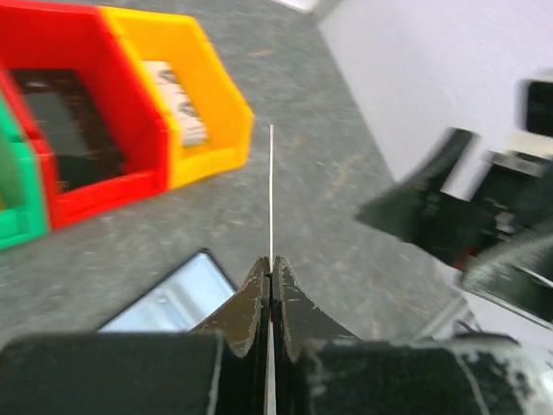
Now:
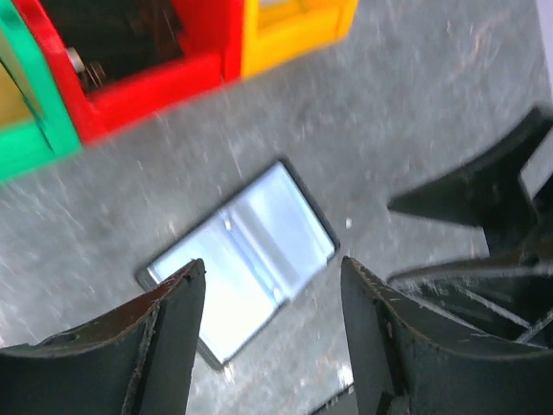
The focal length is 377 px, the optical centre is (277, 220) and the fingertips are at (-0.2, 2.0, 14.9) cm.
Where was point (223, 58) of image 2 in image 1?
[156, 174]
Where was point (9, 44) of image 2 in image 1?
[8, 156]
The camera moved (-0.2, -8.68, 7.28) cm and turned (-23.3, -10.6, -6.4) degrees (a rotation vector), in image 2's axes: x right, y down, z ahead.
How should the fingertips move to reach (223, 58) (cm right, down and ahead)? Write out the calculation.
In image 1: (156, 174)
Lens distortion: small
Corrected for the turn = (156, 174) rotated by (23.3, 10.6, 6.4) degrees = (234, -5)
Disparity in y = -5 - 58 = -63 px
Pixels from centre = -5 - 220 = -225 px
Depth = (focal length × move down - pixels from centre × move ahead) / disparity = (377 × (-8.68) - (-225) × 7.28) / (-63) = (-3272.36 - (-1638)) / (-63) = -1634.36 / (-63) = 25.9 cm
Right of the camera = (x - centre x) × depth / focal length = (223 - 277) × 25.9 / 377 = -3.7 cm
Down from the camera = (y - centre y) × depth / focal length = (58 - 220) × 25.9 / 377 = -11.1 cm
Offset = (right, down, depth) - fingertips = (-3.7, -11.1, 25.9) - (-0.2, 2.0, 14.9) = (-3.5, -13.1, 11.0) cm
Between the fingers? no
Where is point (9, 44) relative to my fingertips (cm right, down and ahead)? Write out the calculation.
In image 1: (8, 156)
Lens distortion: small
Corrected for the turn = (8, 156) rotated by (23.3, 10.6, 6.4) degrees = (84, -36)
Disparity in y = -36 - 44 = -80 px
Pixels from centre = -36 - 220 = -256 px
Depth = (focal length × move down - pixels from centre × move ahead) / disparity = (377 × (-8.68) - (-256) × 7.28) / (-80) = (-3272.36 - (-1863.68)) / (-80) = -1408.68 / (-80) = 17.6 cm
Right of the camera ≈ -12.7 cm
Down from the camera ≈ -8.3 cm
Offset = (right, down, depth) - fingertips = (-12.7, -8.3, 17.6) - (-0.2, 2.0, 14.9) = (-12.5, -10.3, 2.7) cm
Between the fingers? no
